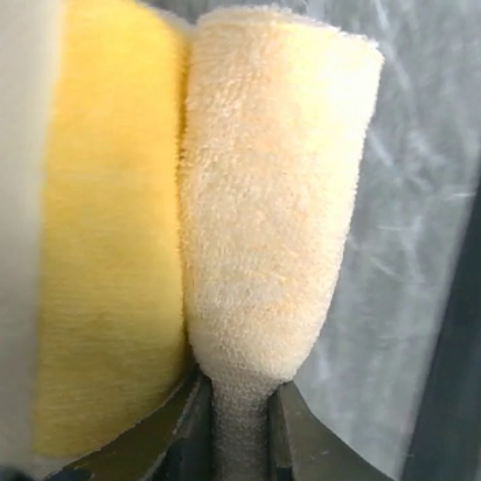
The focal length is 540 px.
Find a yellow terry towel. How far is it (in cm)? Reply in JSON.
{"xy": [283, 88], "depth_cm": 10.7}
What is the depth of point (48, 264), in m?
0.10
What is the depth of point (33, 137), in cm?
9.3
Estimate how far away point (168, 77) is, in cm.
10.5
